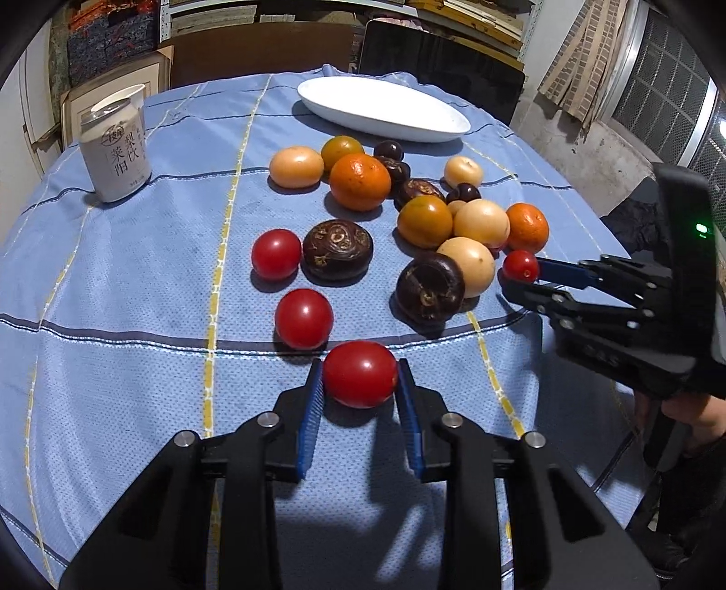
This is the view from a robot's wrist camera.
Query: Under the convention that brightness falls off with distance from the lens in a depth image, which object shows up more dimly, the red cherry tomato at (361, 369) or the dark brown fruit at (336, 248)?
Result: The dark brown fruit.
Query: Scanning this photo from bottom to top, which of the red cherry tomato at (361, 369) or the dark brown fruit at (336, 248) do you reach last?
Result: The dark brown fruit.
